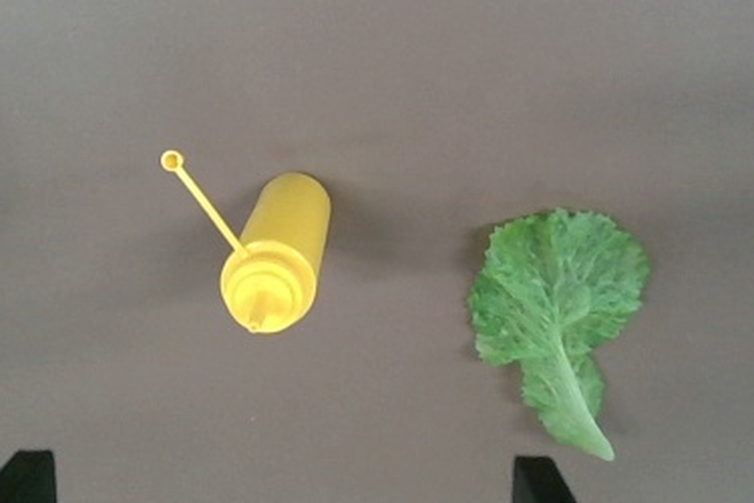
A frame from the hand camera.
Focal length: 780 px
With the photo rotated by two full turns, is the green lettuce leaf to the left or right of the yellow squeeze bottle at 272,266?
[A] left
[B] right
[B] right

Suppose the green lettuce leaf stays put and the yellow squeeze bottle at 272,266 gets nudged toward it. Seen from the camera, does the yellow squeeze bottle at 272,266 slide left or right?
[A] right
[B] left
[A] right

